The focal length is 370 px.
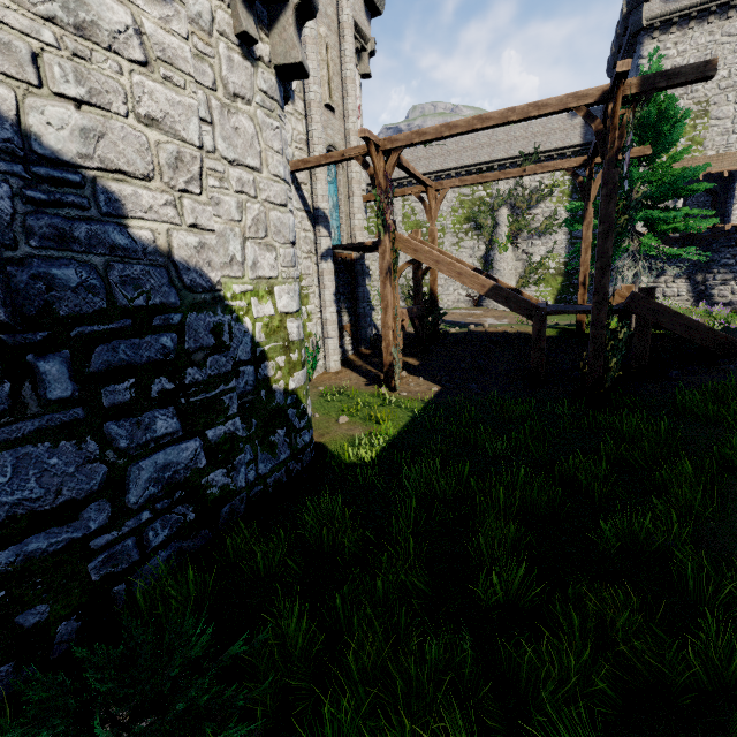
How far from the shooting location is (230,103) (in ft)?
17.6

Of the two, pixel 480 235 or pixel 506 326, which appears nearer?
pixel 506 326

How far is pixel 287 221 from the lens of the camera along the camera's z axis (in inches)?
262

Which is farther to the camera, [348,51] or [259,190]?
[348,51]

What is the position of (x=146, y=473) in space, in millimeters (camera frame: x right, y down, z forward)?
(-2700, 1283, 4488)

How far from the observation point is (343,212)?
53.3 ft

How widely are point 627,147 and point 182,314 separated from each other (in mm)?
10492

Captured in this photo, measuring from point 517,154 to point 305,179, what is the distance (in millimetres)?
27833

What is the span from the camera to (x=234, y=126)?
5.46m

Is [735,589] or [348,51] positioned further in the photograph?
[348,51]

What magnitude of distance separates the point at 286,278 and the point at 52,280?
11.8 feet

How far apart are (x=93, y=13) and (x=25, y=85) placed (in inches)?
47.6

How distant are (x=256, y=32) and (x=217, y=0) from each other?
588 millimetres

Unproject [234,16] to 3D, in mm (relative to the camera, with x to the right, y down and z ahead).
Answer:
(-1931, -5064, 5305)

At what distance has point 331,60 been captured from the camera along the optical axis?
14555 mm

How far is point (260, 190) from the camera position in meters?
6.01

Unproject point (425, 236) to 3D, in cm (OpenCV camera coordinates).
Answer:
(600, -1388, 3878)

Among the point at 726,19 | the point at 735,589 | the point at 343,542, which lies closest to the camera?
the point at 735,589

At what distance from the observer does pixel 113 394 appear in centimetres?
410

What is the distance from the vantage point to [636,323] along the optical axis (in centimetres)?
1064

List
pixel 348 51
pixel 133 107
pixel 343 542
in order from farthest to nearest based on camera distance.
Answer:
1. pixel 348 51
2. pixel 343 542
3. pixel 133 107

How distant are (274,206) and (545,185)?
3498 cm

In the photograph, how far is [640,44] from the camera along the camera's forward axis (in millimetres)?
26531
